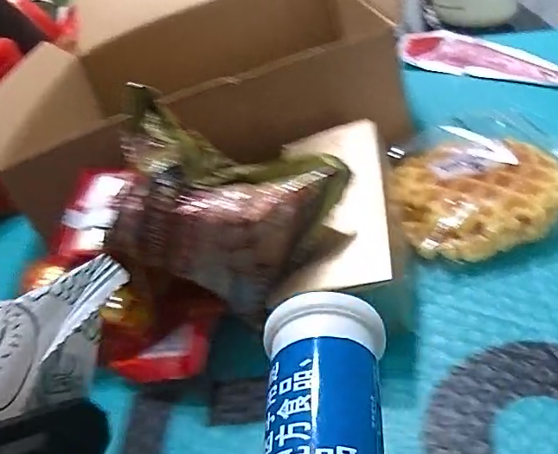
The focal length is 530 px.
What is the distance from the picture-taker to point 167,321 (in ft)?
0.759

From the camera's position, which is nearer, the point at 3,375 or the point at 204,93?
the point at 3,375

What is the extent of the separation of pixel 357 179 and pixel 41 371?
0.144 meters

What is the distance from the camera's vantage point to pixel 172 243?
19.7cm

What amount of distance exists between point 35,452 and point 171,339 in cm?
11.3

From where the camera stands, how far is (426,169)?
10.16 inches

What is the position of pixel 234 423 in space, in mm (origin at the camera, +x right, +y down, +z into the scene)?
(-18, 74, 193)

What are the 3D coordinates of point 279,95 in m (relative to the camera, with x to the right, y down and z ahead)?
(0.000, -0.068, 0.271)

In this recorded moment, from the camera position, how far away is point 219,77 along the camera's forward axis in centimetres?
50.0

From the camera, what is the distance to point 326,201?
7.51 inches

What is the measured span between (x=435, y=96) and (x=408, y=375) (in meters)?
0.254

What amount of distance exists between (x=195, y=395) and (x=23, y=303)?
10.3 centimetres

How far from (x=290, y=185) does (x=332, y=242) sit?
0.027m

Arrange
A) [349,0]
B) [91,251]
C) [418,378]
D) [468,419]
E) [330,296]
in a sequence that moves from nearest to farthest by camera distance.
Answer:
[330,296], [468,419], [418,378], [91,251], [349,0]

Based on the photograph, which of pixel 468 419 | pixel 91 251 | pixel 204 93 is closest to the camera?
pixel 468 419

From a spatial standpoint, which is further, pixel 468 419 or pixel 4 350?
pixel 468 419

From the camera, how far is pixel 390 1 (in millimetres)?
275

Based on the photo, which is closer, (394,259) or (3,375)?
(3,375)

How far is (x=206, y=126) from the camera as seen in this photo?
0.276m

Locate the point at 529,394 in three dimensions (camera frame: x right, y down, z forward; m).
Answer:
(0.088, 0.055, 0.166)

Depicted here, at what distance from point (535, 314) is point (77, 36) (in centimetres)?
46.6

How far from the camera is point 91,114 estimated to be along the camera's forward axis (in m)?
0.461

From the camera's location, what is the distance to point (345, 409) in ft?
0.357
